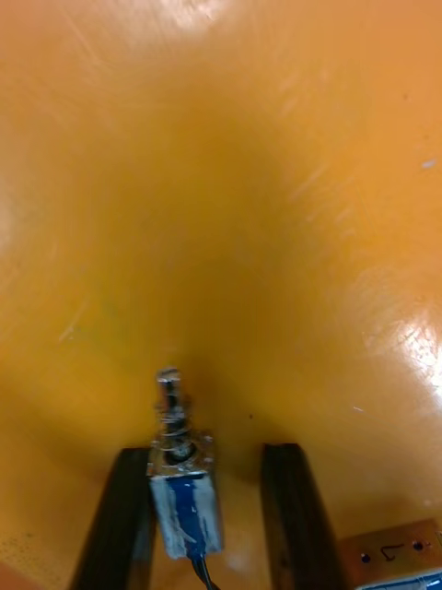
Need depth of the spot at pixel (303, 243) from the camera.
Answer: 75 mm.
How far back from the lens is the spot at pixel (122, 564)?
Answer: 68 mm.
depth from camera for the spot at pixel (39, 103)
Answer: 64 mm.
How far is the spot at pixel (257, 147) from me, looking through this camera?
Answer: 68 mm.
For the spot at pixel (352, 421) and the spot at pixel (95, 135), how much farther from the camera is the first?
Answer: 27 mm.
